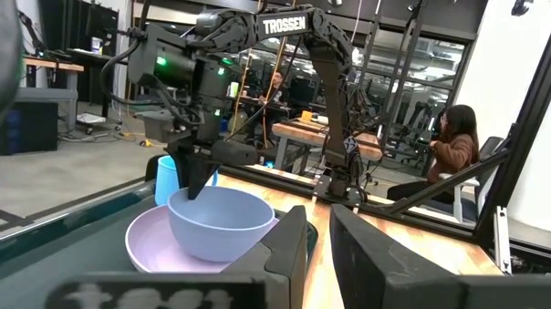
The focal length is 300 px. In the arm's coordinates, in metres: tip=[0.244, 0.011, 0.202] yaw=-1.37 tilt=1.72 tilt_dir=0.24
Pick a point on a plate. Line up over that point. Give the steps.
Plate: at (150, 246)
Where the gripper would land: below the image
Offset right in the image ≈ -0.170 m
Offset up in the image ≈ 0.269 m
Image right, in the arm's axes = (cos(yaw), sin(yaw)) = (cos(-1.37), sin(-1.37)) = (0.199, -0.980)
Image up, in the arm's axes = (-sin(yaw), cos(yaw)) = (0.980, 0.199)
Move = offset right · image right + offset up · image up = -0.170 · (0.199, -0.980) + 0.269 · (0.980, 0.199) = (0.230, 0.220) m
New position = tip + move = (0.244, 0.011) + (0.230, 0.220) = (0.474, 0.231) m
Distance to move = √(0.230² + 0.220²) = 0.318 m
Lined up before moving (within 0.02 m)? 0.318 ≥ 0.02, so no
